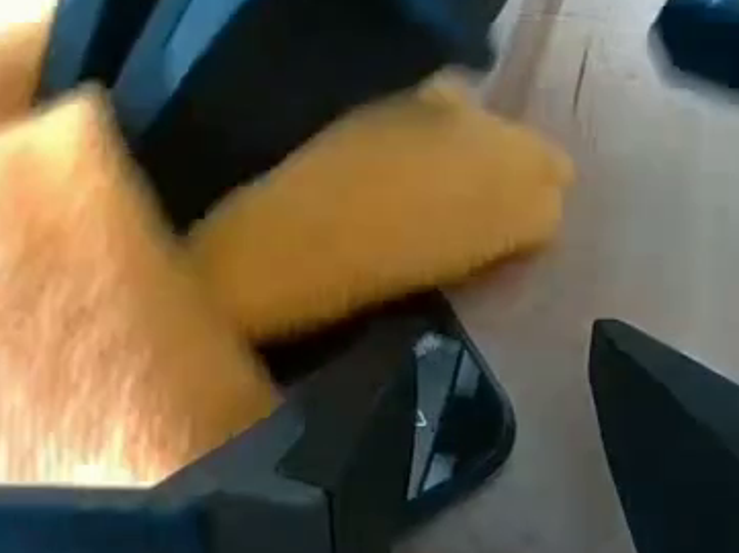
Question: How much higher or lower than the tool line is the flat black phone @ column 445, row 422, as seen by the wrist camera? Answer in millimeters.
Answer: Down by 11 millimetres

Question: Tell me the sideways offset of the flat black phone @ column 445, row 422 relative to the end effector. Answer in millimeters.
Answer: Left by 9 millimetres

